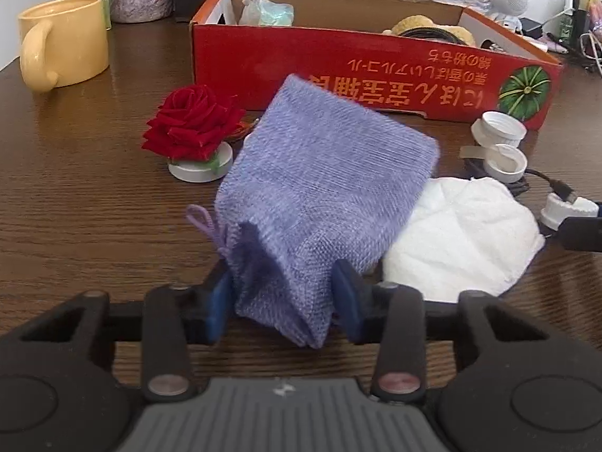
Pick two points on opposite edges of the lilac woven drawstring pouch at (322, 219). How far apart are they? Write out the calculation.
Physical size ~ 7.7 cm
Edges: (229, 171), (383, 252)
Size in the image = sqrt((383 - 229)**2 + (252 - 171)**2) = 174 px
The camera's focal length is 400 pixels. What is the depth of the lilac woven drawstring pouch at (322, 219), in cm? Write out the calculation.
Distance from the camera = focal length * physical size / size in the image = 400 * 7.7 / 174 = 17.7 cm
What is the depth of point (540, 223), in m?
0.212
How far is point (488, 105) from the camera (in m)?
0.314
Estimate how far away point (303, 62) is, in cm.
28.7
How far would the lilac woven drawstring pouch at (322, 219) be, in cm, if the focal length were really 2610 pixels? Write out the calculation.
Distance from the camera = focal length * physical size / size in the image = 2610 * 7.7 / 174 = 115.5 cm
